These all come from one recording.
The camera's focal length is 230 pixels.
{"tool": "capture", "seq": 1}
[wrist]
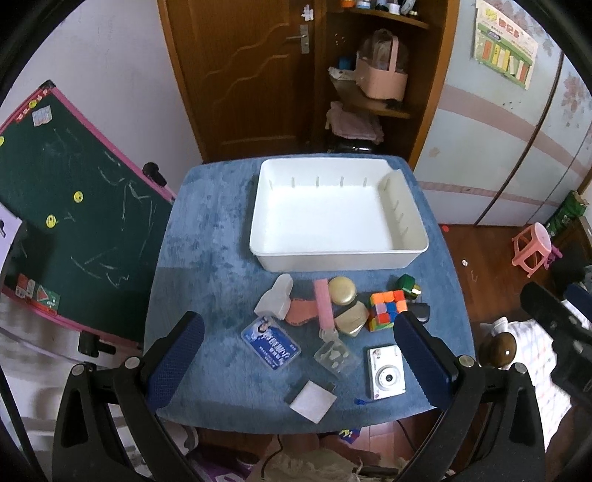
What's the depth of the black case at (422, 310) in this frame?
0.351 m
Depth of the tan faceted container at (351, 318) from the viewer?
0.356 m
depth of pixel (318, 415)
0.276 m
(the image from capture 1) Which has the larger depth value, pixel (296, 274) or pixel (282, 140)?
pixel (282, 140)
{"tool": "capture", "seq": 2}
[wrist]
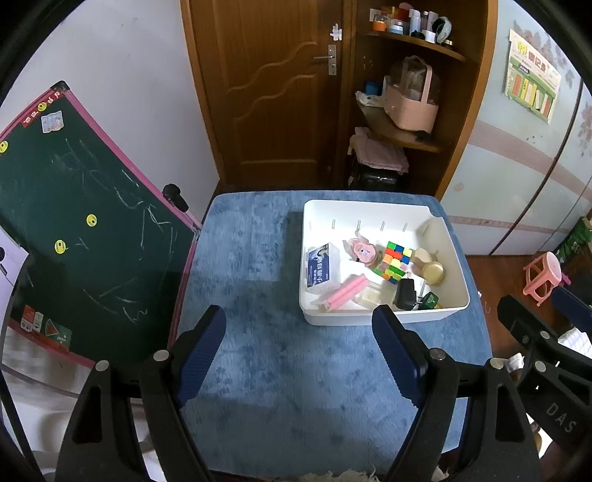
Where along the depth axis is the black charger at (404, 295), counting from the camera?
0.369 m
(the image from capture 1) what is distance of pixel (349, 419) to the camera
0.287 m
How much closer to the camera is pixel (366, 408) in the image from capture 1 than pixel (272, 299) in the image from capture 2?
0.133 m
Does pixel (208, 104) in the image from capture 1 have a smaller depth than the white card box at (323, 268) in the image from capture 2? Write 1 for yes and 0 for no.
0
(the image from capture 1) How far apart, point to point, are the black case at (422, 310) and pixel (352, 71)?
1.145 m
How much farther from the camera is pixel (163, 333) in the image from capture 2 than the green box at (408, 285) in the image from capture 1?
0.125 m
